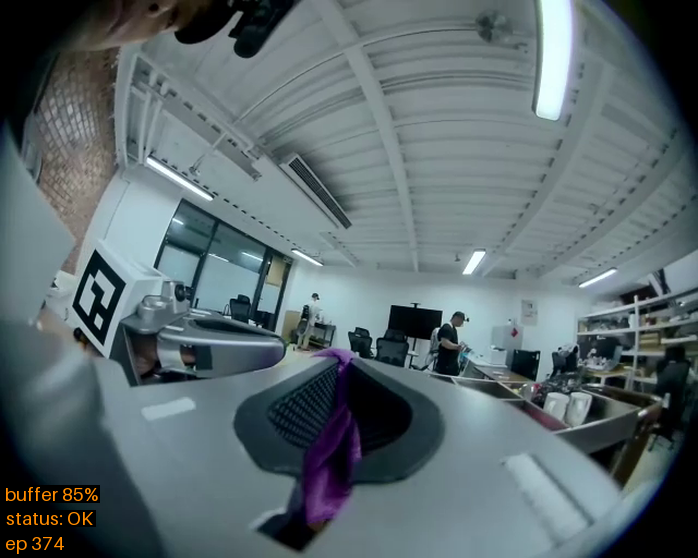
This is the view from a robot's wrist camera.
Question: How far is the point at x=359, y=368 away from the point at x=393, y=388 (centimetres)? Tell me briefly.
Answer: Just about 2.9cm.

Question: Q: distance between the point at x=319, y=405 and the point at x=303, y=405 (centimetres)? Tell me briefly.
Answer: Close to 1.6cm.

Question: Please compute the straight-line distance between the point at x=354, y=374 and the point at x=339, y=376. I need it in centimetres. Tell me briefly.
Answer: Around 1.0cm, point to point.

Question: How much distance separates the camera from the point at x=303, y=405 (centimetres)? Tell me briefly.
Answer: I'd say 6.6cm.

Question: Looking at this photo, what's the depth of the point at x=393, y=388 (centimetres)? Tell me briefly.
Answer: Roughly 6.7cm from the viewpoint.

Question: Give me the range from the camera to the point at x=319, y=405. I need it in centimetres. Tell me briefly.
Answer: Roughly 7.8cm.

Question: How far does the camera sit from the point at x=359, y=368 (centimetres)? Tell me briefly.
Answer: The camera is 9.2cm from the point at x=359, y=368.

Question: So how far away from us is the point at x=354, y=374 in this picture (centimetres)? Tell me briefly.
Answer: That's 9.5cm.

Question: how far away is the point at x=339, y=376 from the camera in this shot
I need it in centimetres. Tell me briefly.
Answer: Depth: 9.5cm.

